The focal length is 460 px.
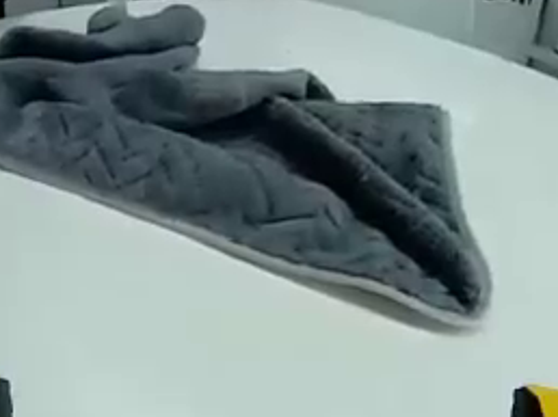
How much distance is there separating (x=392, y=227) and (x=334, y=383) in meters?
0.107

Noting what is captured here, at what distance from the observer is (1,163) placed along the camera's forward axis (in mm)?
268

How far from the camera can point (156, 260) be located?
23.2cm

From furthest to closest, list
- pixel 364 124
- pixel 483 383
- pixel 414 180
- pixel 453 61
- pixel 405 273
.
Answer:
1. pixel 453 61
2. pixel 364 124
3. pixel 414 180
4. pixel 405 273
5. pixel 483 383

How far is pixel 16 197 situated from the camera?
0.832 ft

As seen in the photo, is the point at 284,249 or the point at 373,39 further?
the point at 373,39

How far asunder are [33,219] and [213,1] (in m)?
0.913

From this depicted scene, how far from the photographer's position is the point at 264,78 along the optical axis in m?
0.354

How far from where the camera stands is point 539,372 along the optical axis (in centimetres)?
19.4

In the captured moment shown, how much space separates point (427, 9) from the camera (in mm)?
2633

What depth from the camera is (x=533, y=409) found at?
0.089 meters

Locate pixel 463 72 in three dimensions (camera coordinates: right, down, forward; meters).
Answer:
(0.328, -0.234, 0.730)

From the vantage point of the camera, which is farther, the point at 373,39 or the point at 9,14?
the point at 9,14

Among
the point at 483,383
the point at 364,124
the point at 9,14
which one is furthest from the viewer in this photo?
the point at 9,14

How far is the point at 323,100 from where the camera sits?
0.385 m

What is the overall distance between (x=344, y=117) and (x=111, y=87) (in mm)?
176

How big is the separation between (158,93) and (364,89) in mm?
296

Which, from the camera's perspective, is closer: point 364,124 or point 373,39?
point 364,124

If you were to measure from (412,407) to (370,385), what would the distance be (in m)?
0.021

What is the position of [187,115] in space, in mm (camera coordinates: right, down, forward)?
(-65, -65, 313)

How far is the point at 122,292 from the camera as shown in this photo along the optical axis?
0.207 m

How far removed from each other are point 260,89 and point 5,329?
25.2cm

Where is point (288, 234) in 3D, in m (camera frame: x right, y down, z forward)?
(0.005, 0.014, 0.248)
